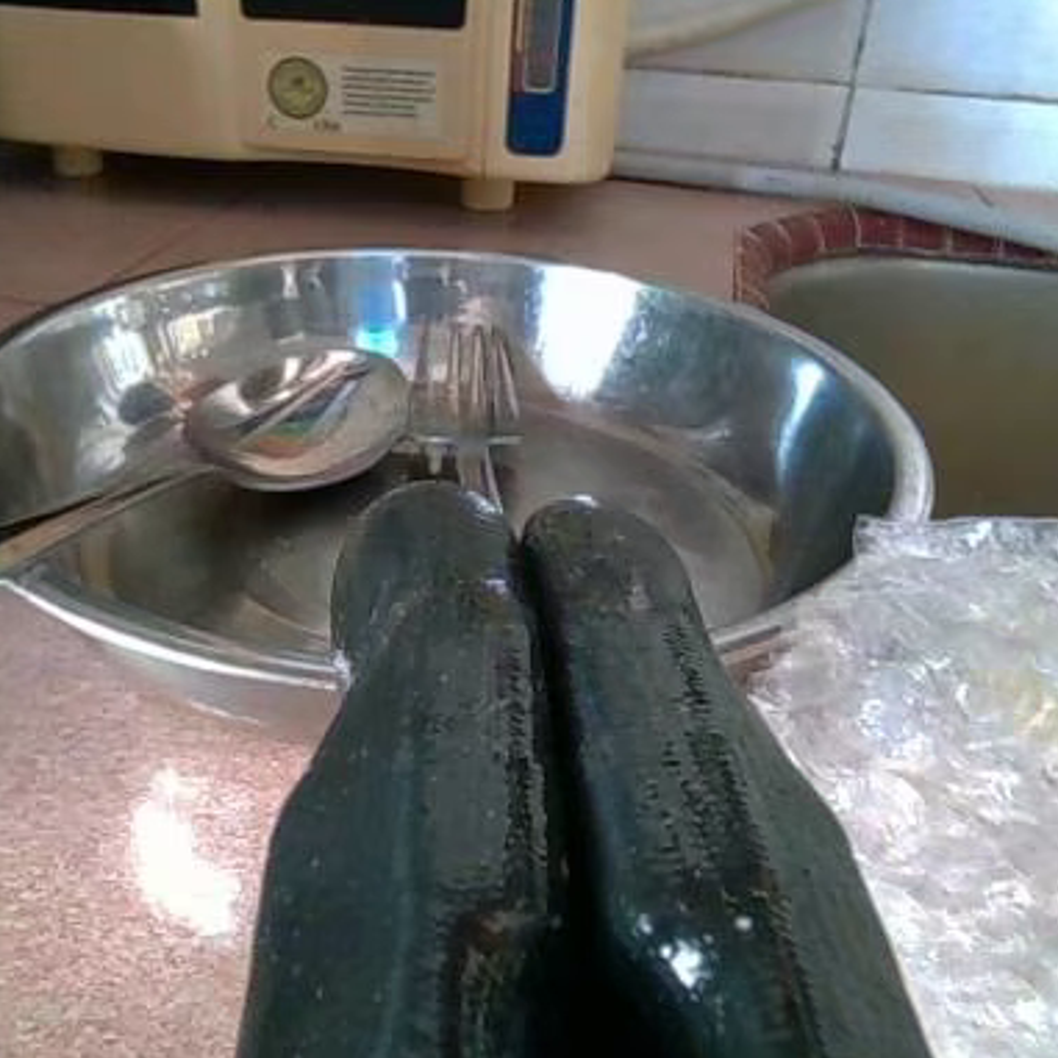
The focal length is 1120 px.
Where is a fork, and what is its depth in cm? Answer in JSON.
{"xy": [465, 409], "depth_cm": 23.3}
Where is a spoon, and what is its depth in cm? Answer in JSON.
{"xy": [304, 423], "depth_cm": 21.8}
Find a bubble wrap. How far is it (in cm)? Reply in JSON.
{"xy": [1056, 726], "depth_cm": 12.2}
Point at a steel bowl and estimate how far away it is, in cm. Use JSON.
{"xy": [687, 409], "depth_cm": 23.5}
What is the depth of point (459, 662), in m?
0.07
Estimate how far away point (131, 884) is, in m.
0.14
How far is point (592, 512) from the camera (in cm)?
9.8
